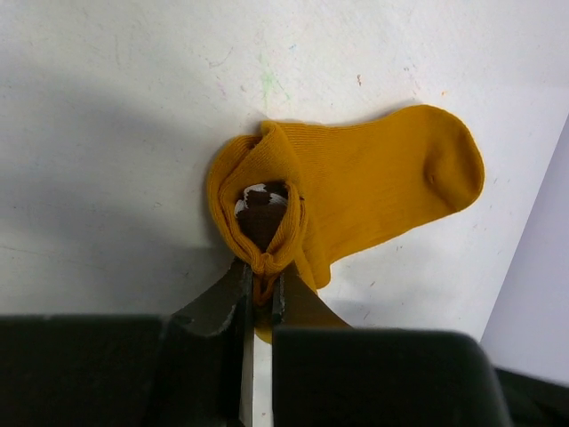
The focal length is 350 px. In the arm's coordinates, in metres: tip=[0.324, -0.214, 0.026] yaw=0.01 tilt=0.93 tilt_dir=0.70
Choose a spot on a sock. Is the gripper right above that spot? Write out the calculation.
Sock: at (364, 182)
Spot straight below the gripper: (245, 246)
Gap right in the image ≈ 0.085 m
Gap up in the image ≈ 0.016 m
Image right, in the arm's axes = (cos(yaw), sin(yaw)) = (cos(0.01), sin(0.01)) = (1.000, 0.010)
Image up, in the arm's axes = (-sin(yaw), cos(yaw)) = (-0.010, 1.000)
Move = gap right × image right + gap up × image up = 0.085 × (1.000, 0.010) + 0.016 × (-0.010, 1.000) = (0.085, 0.017) m
Goal = tip + move = (0.324, -0.214) + (0.085, 0.017) = (0.409, -0.197) m
Length of the move = √(0.085² + 0.017²) = 0.087 m
Lined up (within 0.02 m)? 0.087 ≥ 0.02, so no
